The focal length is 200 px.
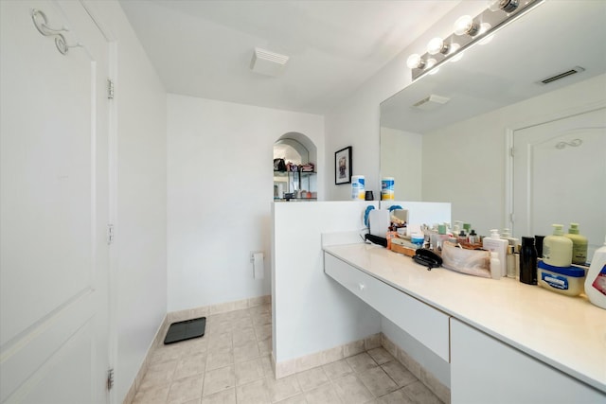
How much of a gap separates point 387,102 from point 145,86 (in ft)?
5.95

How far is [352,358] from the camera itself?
4.85 feet

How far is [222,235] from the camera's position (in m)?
2.15

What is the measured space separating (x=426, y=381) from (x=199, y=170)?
8.19 ft

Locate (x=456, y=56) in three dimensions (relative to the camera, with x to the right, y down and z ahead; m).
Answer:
(0.88, -0.84, 1.14)

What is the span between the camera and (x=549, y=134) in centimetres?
80

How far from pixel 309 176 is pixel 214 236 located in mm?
1369

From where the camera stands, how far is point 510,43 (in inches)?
36.9

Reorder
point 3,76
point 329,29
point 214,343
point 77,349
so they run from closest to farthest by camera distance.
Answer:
point 3,76 < point 77,349 < point 329,29 < point 214,343

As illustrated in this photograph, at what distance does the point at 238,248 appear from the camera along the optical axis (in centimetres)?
221

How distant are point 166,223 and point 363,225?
1848mm

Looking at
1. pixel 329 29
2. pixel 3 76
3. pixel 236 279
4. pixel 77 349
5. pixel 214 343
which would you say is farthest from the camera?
pixel 236 279

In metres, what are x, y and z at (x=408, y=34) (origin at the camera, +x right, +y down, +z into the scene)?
(0.69, -1.10, 1.31)

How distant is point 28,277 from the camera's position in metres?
0.57

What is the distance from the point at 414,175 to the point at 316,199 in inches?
51.3

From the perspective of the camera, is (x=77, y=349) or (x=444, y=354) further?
(x=77, y=349)

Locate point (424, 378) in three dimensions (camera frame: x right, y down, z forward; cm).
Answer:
(77, 113, 127)

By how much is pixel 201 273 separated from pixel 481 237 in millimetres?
2308

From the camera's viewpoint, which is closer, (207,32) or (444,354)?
(444,354)

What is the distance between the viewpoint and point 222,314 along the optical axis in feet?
6.85

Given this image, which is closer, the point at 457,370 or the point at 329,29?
the point at 457,370

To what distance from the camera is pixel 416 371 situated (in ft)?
4.35

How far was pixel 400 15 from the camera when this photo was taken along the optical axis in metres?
1.17
